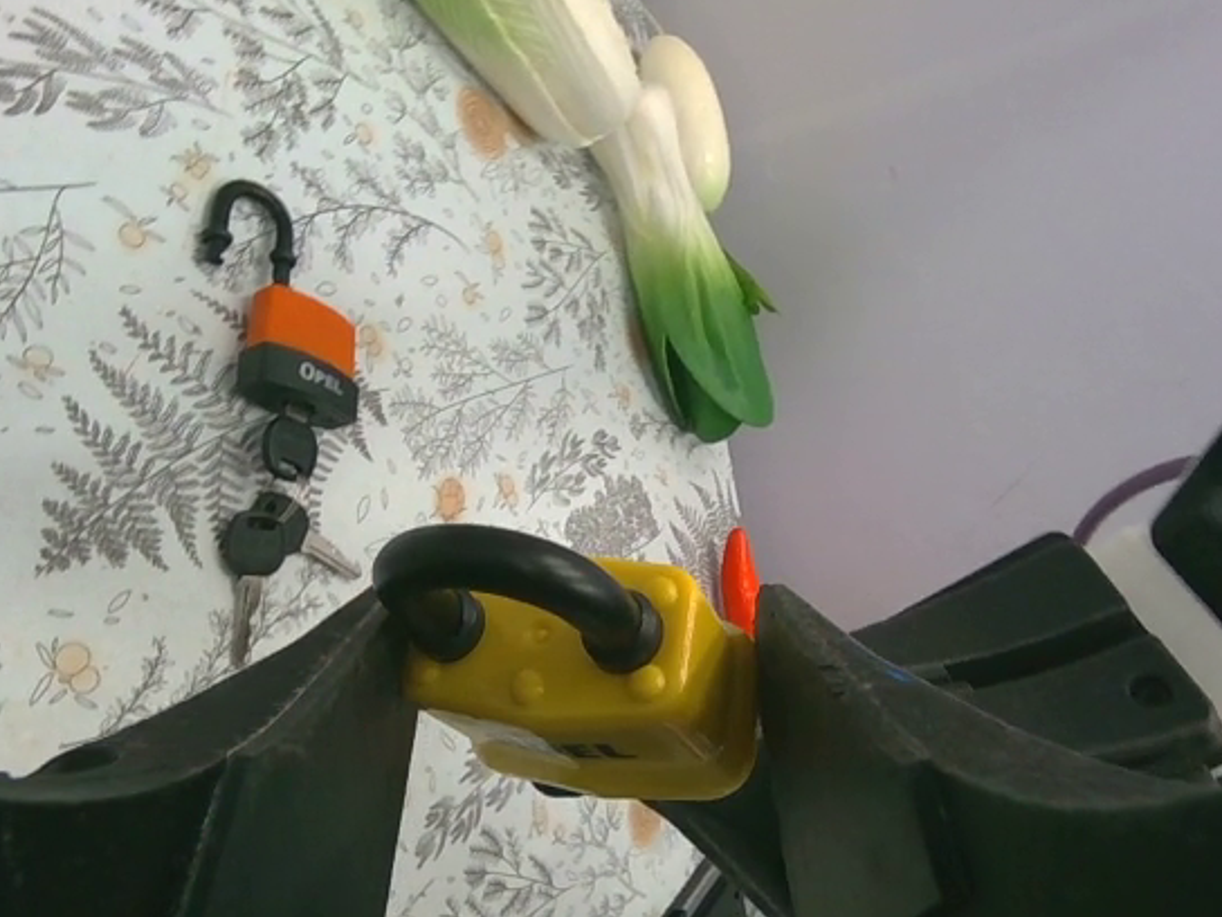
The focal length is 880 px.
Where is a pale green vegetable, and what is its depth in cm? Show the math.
Pixel: (672, 64)
Opposite edges: (656, 36), (727, 186)
Size in the image = √((727 − 656)² + (186 − 36)²) = 166 px
Real size ≈ 11.6 cm
Depth = focal length × real size ÷ size in the image = 880 × 11.6 ÷ 166 = 61.5 cm
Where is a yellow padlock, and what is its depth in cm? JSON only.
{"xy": [663, 731], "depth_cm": 11.6}
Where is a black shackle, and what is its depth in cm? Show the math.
Pixel: (427, 569)
Opposite edges: (376, 588), (654, 606)
Size in the image = √((654 − 376)² + (606 − 588)²) = 279 px
Real size ≈ 3.5 cm
Depth = focal length × real size ÷ size in the image = 880 × 3.5 ÷ 279 = 11.0 cm
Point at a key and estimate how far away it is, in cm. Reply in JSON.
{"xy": [272, 506], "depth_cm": 32.1}
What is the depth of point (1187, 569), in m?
0.205
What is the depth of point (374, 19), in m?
0.408
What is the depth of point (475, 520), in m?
0.426
